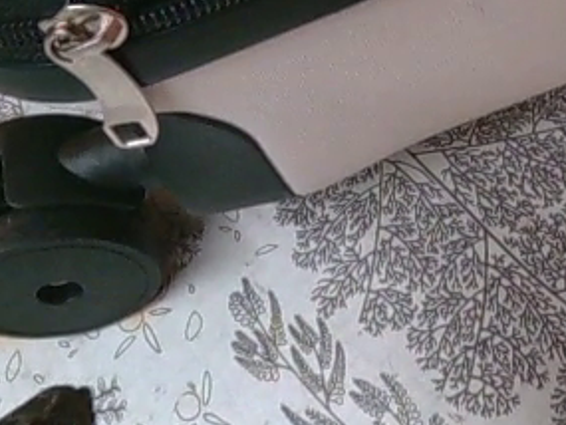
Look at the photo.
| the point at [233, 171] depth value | 18.8 cm |
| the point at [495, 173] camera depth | 22.7 cm |
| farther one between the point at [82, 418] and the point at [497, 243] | the point at [497, 243] |
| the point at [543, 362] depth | 20.1 cm |
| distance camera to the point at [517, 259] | 21.4 cm |
